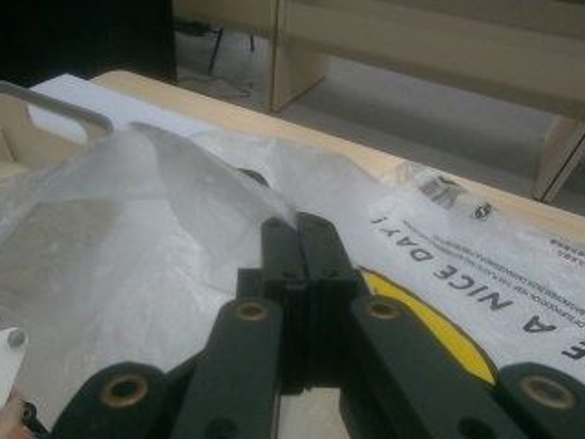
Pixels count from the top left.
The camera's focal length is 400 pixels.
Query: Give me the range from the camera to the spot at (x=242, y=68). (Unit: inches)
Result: 89.6 inches.
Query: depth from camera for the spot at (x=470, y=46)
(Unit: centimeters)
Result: 141.2 centimeters.
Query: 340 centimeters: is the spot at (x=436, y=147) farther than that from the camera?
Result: No.
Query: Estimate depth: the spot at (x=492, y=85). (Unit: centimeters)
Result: 145.5 centimeters.
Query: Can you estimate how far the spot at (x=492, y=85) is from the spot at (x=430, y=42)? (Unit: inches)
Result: 10.4 inches.
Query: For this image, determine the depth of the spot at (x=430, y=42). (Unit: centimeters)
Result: 146.1 centimeters.
